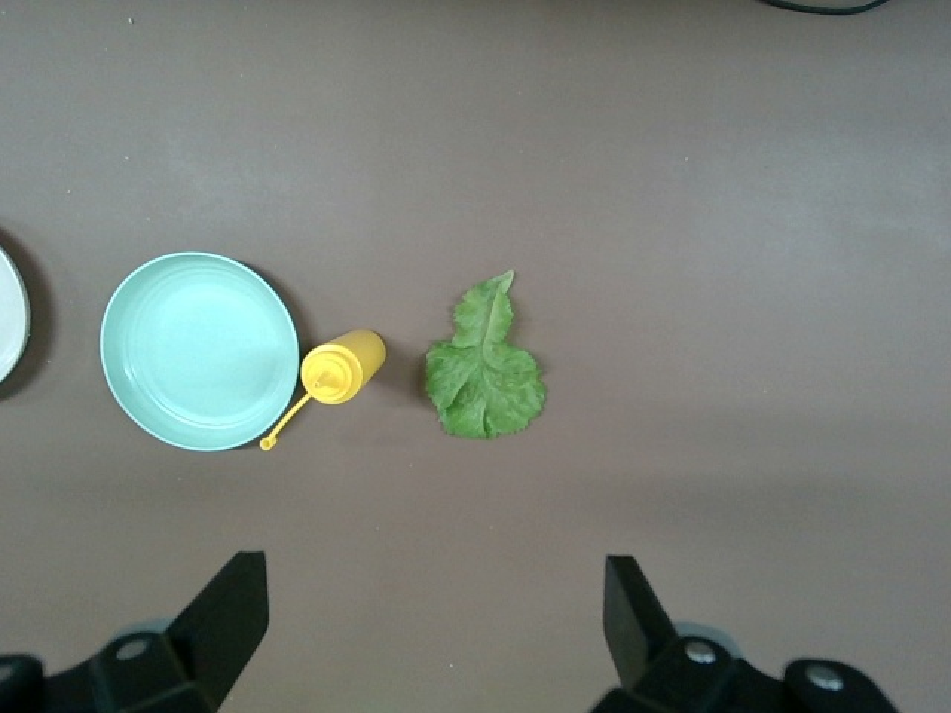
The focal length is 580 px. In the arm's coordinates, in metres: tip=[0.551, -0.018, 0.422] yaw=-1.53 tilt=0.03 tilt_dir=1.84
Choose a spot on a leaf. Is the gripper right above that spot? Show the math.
Leaf: pixel (483, 382)
Going straight down, the gripper lands at: (476, 368)
Gap right in the picture ≈ 0.007 m
Gap up in the picture ≈ -0.014 m
Picture right, in the arm's axes = (cos(yaw), sin(yaw)) = (cos(-1.53), sin(-1.53)) = (0.041, -0.999)
Picture up, in the arm's axes = (-sin(yaw), cos(yaw)) = (0.999, 0.041)
Move = gap right × picture right + gap up × picture up = 0.007 × (0.041, -0.999) + (-0.014) × (0.999, 0.041) = (-0.014, -0.008) m
Target = tip + move = (0.551, -0.018) + (-0.014, -0.008) = (0.537, -0.026) m
Distance to move = √((-0.014)² + (-0.008)²) = 0.016 m
Lined up (within 0.02 m)? 0.016 < 0.02, so yes
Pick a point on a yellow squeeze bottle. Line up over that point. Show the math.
Yellow squeeze bottle: pixel (342, 364)
Going straight down, the gripper lands at: (476, 368)
Gap right in the picture ≈ -0.097 m
Gap up in the picture ≈ 0.023 m
Picture right, in the arm's axes = (cos(yaw), sin(yaw)) = (cos(-1.53), sin(-1.53)) = (0.041, -0.999)
Picture up, in the arm's axes = (-sin(yaw), cos(yaw)) = (0.999, 0.041)
Move = gap right × picture right + gap up × picture up = -0.097 × (0.041, -0.999) + 0.023 × (0.999, 0.041) = (0.019, 0.098) m
Target = tip + move = (0.551, -0.018) + (0.019, 0.098) = (0.570, 0.080) m
Distance to move = √(0.019² + 0.098²) = 0.100 m
Lined up before the move (within 0.02 m)? 0.100 ≥ 0.02, so no
